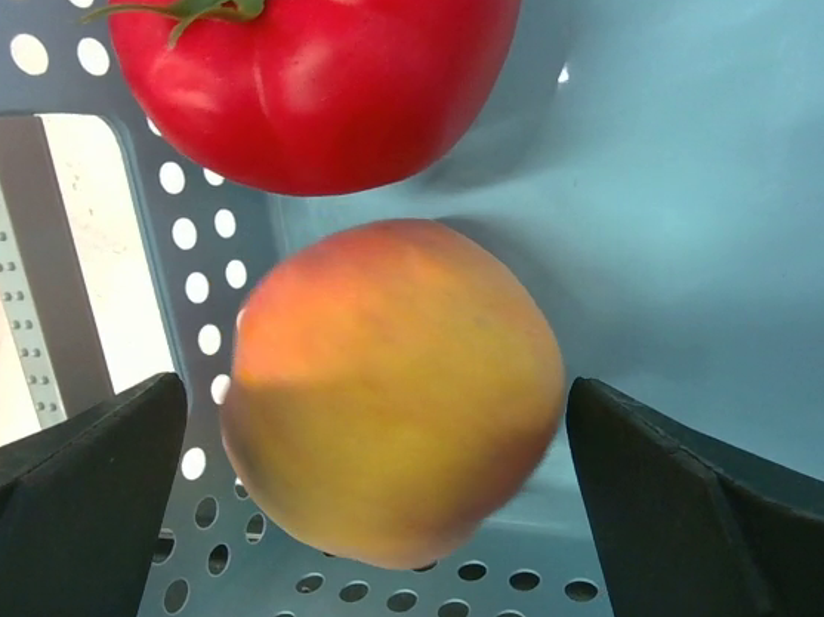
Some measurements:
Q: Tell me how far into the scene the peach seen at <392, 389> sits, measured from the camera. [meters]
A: Maybe 0.120 meters.
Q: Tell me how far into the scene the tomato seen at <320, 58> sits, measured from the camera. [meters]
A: Maybe 0.112 meters.
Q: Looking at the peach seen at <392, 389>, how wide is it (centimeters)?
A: Looks like 7.2 centimeters.
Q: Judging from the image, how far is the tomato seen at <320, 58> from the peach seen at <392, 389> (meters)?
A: Somewhere around 0.061 meters.
